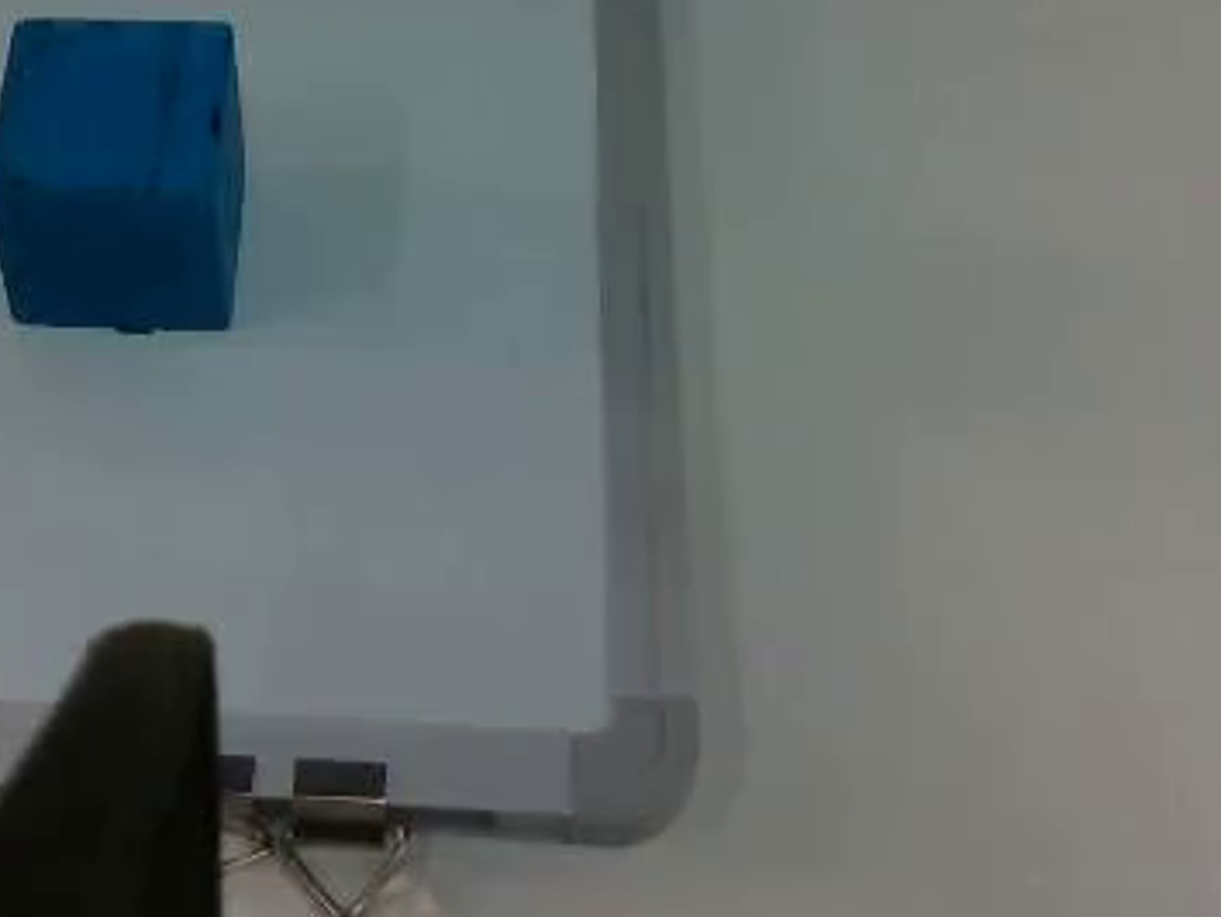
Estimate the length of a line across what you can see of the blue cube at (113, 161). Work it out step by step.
Physical size ≈ 6.8 cm
Edges: (113, 22), (113, 329)
Size in pixels = 329 - 22 = 307 px
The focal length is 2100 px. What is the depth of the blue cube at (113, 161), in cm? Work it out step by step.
Distance = focal length × physical size / size in pixels = 2100 × 6.8 / 307 = 46.5 cm
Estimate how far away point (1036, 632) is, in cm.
41.9
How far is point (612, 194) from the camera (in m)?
0.49
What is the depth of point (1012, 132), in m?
0.50
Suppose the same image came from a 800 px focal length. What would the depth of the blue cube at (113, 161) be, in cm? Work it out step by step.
Distance = focal length × physical size / size in pixels = 800 × 6.8 / 307 = 17.7 cm
